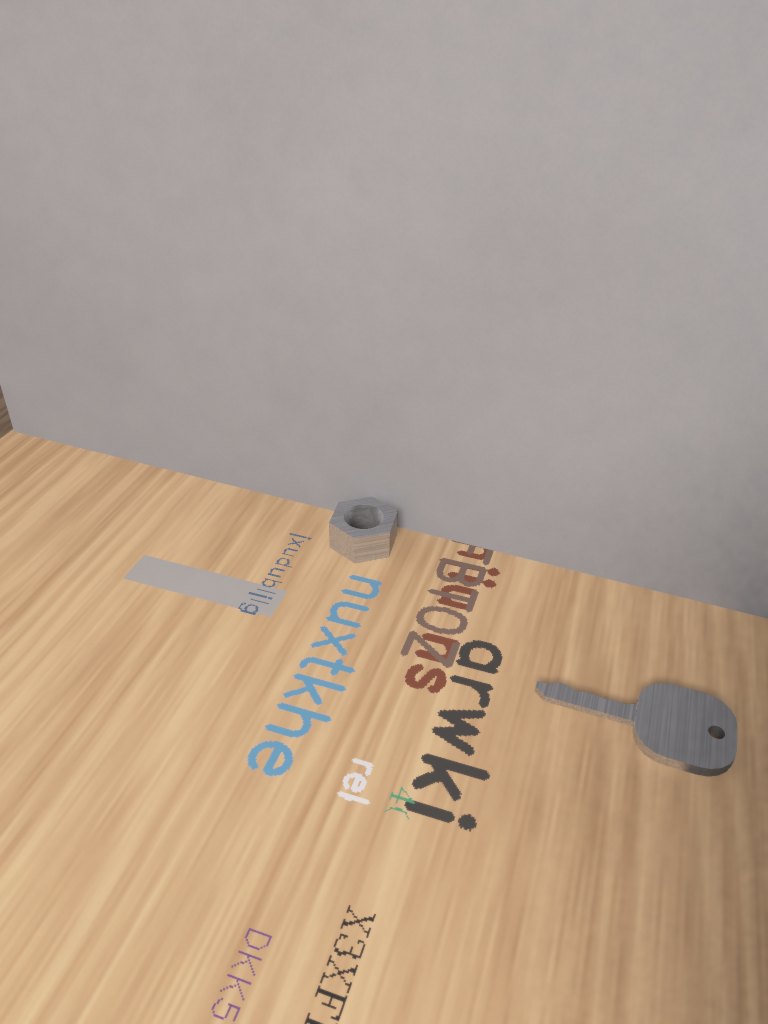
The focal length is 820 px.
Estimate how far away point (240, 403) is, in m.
0.262
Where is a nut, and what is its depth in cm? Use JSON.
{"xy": [363, 540], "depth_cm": 24.7}
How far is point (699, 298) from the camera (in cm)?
19.4
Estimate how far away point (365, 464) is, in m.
0.258
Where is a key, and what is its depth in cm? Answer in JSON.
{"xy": [664, 724], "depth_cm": 20.2}
